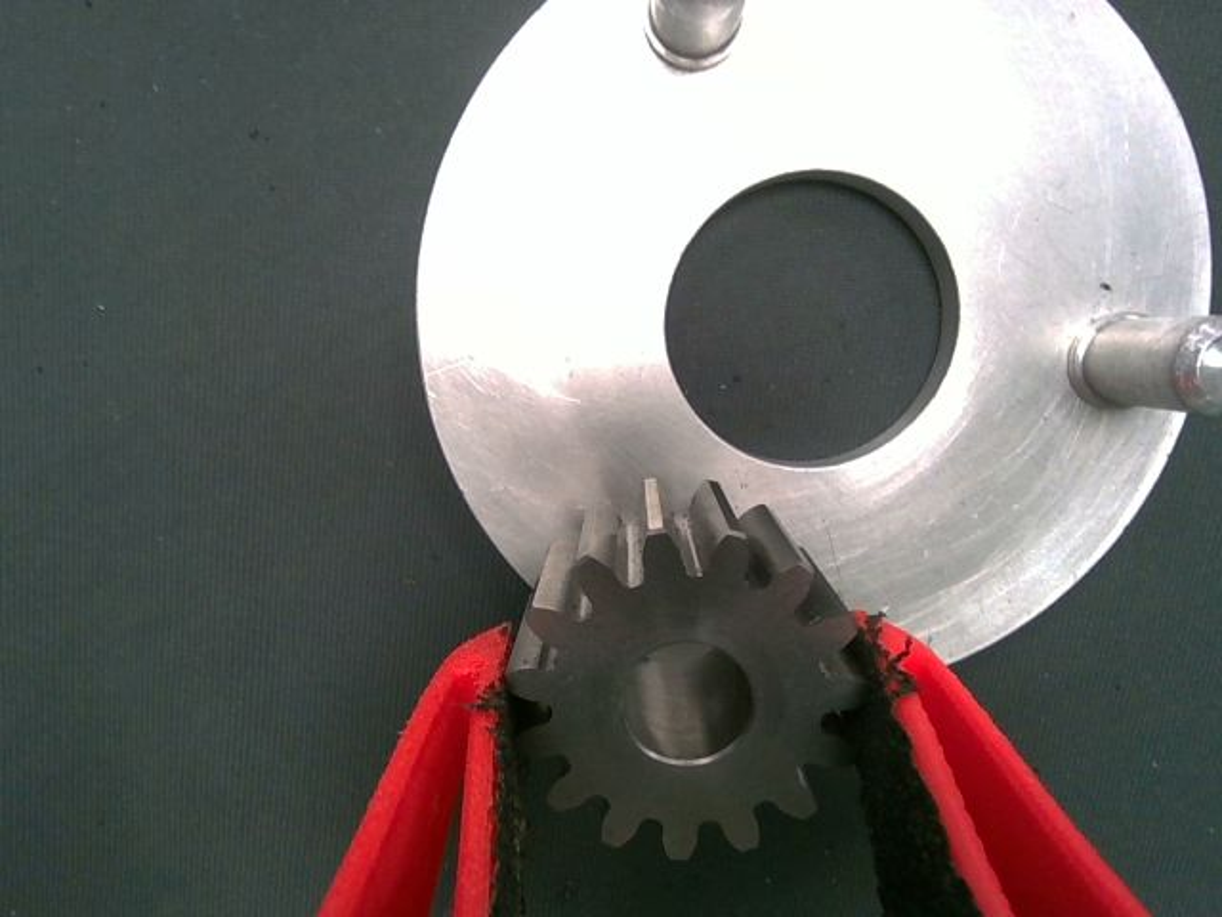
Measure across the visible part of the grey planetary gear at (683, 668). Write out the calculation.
Real size ~ 4.0 cm
Edge pixels: (519, 632), (850, 706)
Size in pixels = sqrt((850 - 519)**2 + (706 - 632)**2) = 339 px
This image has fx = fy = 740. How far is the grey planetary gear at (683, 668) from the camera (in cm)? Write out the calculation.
Distance from the camera = focal length * real size / size in pixels = 740 * 4.0 / 339 = 8.7 cm
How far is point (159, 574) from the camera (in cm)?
14.2
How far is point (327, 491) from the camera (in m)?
0.138
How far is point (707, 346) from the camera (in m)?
0.132
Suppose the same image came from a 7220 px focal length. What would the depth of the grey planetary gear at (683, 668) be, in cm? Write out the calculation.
Distance from the camera = focal length * real size / size in pixels = 7220 * 4.0 / 339 = 85.2 cm
